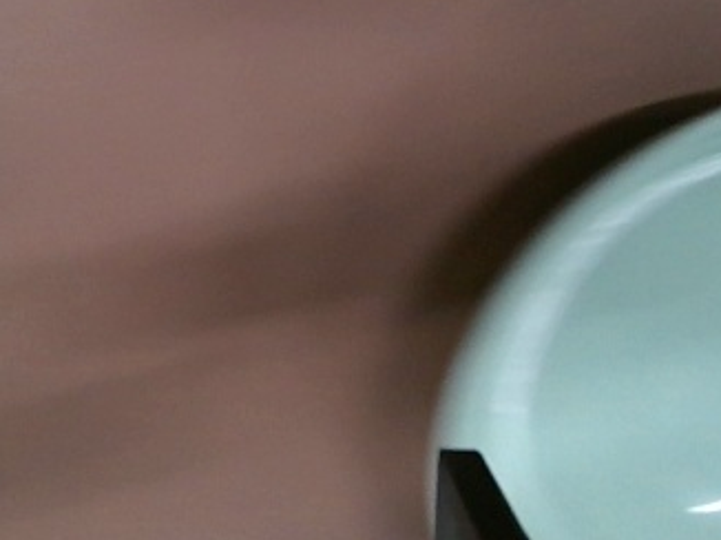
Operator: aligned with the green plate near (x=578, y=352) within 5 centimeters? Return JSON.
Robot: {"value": false}
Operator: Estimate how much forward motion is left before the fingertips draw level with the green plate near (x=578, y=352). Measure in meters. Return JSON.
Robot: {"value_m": 0.068}
